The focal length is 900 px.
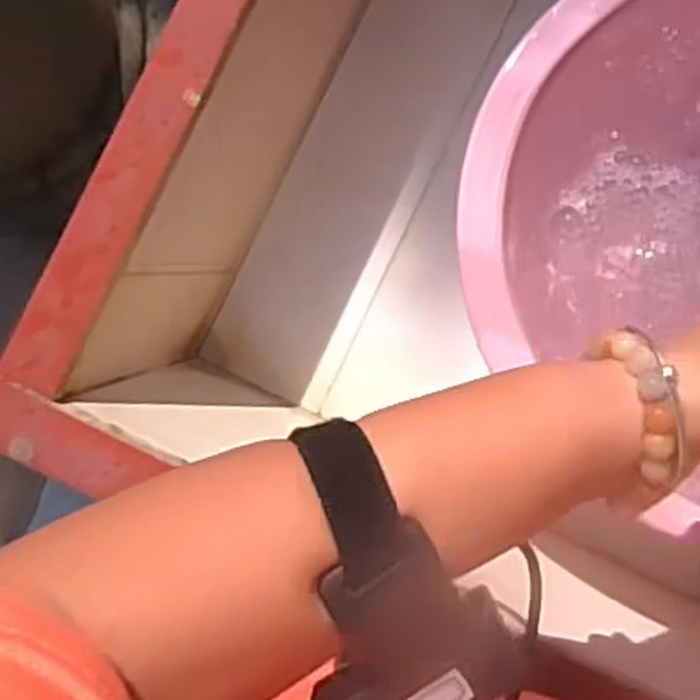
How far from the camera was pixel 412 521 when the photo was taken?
28.8cm

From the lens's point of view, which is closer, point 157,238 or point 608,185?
point 608,185

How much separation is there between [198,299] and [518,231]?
24.9 centimetres

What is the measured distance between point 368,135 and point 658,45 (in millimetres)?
245

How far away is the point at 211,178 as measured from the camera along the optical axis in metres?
0.559

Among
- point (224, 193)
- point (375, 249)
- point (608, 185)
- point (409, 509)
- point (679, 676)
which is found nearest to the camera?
point (409, 509)

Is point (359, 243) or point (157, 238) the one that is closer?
point (157, 238)

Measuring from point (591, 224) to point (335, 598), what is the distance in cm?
27.3

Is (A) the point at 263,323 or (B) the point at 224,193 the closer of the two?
(B) the point at 224,193

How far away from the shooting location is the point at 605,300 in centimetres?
48.6

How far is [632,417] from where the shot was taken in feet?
0.952

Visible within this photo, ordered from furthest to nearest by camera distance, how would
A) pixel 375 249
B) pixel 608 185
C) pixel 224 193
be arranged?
pixel 375 249 > pixel 224 193 > pixel 608 185

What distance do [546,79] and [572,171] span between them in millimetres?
54

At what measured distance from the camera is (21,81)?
0.933 metres

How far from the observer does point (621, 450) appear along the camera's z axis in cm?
29.0

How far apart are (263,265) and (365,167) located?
101 mm

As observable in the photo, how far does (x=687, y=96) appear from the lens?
46.5cm

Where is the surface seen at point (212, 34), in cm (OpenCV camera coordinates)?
(-7.4, -17.0, 48.1)

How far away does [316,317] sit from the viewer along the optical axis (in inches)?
26.49

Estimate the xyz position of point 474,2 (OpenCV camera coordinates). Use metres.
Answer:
(0.087, -0.248, 0.606)

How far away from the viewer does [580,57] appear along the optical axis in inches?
18.60

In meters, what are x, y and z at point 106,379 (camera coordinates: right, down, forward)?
(-0.139, 0.013, 0.574)

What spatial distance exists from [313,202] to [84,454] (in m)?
0.240
